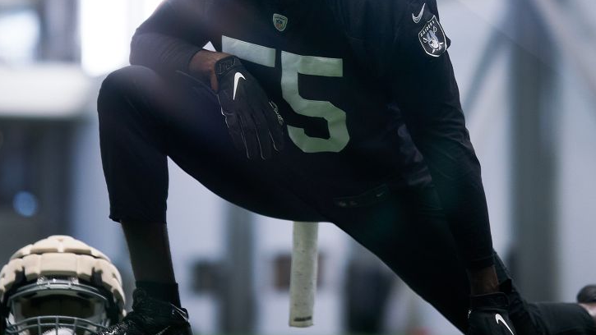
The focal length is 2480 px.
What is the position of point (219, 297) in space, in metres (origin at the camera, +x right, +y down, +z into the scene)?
(-0.82, 1.35, 25.82)

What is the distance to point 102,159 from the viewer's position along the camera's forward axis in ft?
19.1

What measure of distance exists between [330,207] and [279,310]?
18700 millimetres

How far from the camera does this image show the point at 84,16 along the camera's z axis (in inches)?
1315

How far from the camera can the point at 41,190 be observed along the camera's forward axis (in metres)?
35.2

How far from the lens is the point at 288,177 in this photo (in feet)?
19.0

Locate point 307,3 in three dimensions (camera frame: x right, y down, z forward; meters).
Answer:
(0.02, -0.37, 5.53)

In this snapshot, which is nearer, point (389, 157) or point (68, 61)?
point (389, 157)

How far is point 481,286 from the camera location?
5324mm

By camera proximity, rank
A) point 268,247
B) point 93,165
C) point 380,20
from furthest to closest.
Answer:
1. point 93,165
2. point 268,247
3. point 380,20

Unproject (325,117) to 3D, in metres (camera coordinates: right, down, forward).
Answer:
(0.06, -0.11, 5.67)

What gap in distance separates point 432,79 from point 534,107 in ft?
44.9

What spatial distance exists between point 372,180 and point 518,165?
13.2m

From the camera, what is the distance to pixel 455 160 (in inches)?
204

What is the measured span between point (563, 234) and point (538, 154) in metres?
0.72

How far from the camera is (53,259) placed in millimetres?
5788

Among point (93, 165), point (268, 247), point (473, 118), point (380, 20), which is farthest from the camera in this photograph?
point (93, 165)

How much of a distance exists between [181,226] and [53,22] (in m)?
6.96

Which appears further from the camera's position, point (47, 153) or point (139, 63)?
point (47, 153)

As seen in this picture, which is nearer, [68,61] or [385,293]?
[385,293]

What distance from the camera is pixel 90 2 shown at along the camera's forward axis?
33.1 meters

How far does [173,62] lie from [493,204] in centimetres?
1408

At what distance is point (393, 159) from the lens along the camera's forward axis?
18.8ft
